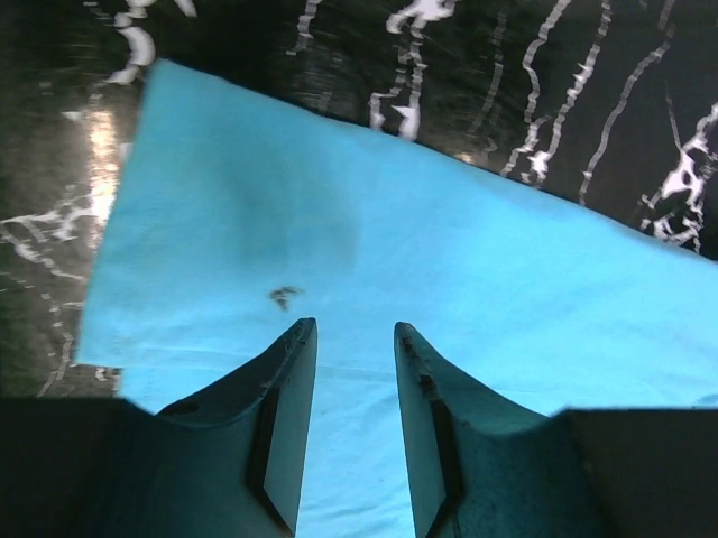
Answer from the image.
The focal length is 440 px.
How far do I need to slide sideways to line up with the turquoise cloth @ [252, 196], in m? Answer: 0.036m left
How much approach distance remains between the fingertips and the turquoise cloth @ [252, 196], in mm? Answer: About 38mm
